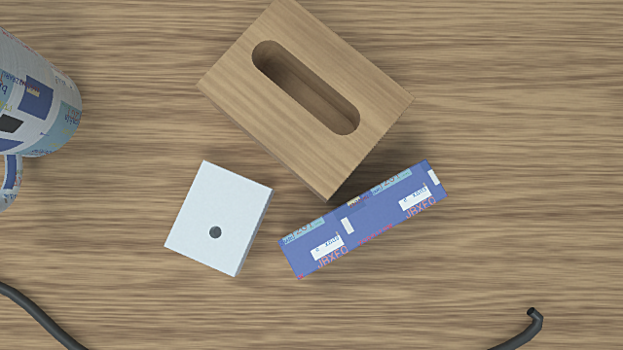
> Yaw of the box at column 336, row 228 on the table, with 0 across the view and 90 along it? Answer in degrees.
29
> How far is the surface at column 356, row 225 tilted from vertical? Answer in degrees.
90
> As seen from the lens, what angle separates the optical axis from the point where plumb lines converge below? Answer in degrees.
7
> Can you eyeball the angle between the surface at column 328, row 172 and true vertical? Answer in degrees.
90
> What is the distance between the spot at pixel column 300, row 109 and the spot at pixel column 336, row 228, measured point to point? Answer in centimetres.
7.9
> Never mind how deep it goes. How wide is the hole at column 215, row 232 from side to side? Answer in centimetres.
0.9
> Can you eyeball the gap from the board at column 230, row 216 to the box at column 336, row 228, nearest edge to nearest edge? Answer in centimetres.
1.9
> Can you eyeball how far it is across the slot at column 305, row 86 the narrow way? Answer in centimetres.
2.2
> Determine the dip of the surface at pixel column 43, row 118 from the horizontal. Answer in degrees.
86
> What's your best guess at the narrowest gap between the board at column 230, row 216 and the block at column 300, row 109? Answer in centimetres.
1.7
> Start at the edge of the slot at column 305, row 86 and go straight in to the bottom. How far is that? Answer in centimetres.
3.6
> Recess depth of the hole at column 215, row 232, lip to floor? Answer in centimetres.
1.1
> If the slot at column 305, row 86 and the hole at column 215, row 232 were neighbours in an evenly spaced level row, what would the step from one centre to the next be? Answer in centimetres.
11.1
